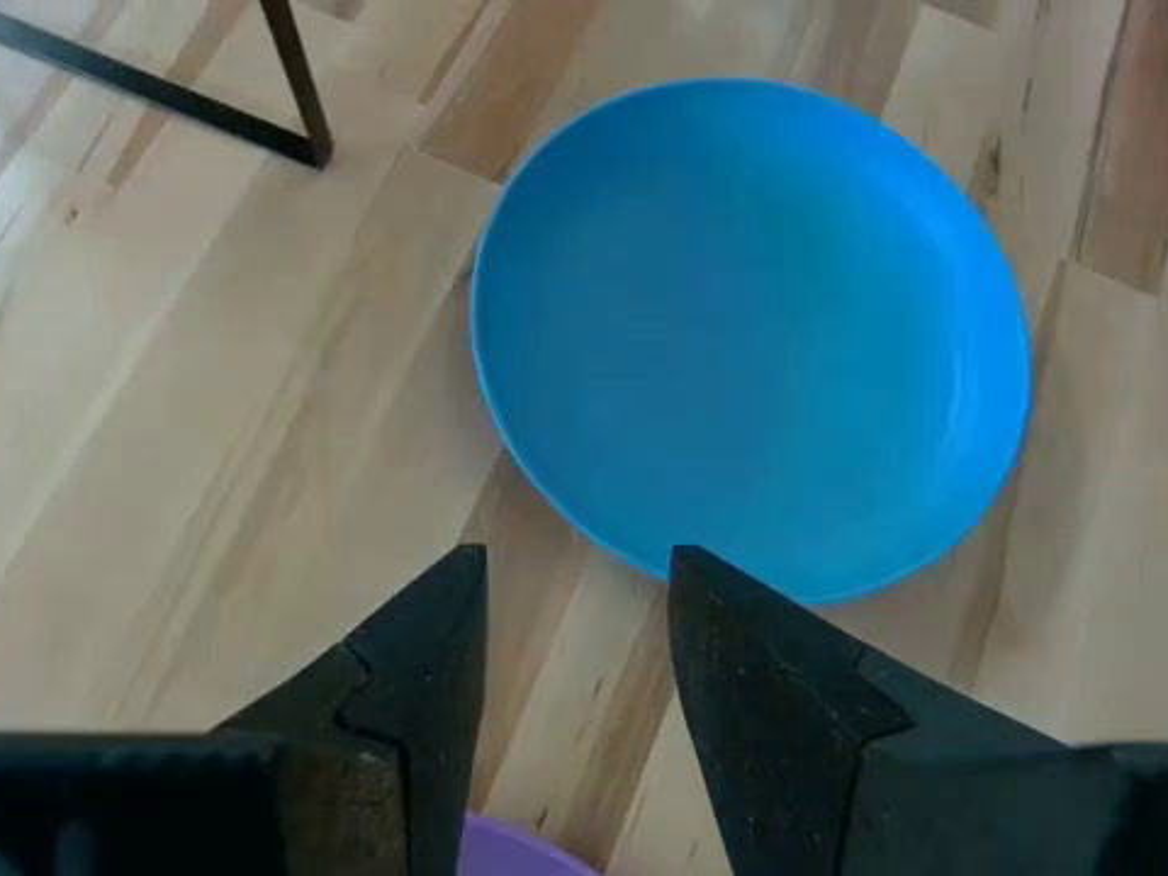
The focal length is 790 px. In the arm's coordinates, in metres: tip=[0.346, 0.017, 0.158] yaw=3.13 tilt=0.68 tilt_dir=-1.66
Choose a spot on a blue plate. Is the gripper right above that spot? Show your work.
Blue plate: pixel (750, 366)
Going straight down, the gripper lands at: (520, 660)
Offset right in the picture ≈ 0.088 m
Offset up in the picture ≈ 0.107 m
Picture right, in the arm's axes = (cos(yaw), sin(yaw)) = (cos(3.13), sin(3.13)) = (-1.000, 0.012)
Picture up, in the arm's axes = (-sin(yaw), cos(yaw)) = (-0.012, -1.000)
Move = offset right * picture right + offset up * picture up = 0.088 * (-1.000, 0.012) + 0.107 * (-0.012, -1.000) = (-0.089, -0.106) m
Goal = tip + move = (0.346, 0.017) + (-0.089, -0.106) = (0.257, -0.089) m
Length of the move = sqrt((-0.089)^2 + (-0.106)^2) = 0.138 m
Lined up (within 0.02 m)? 0.138 >= 0.02, so no
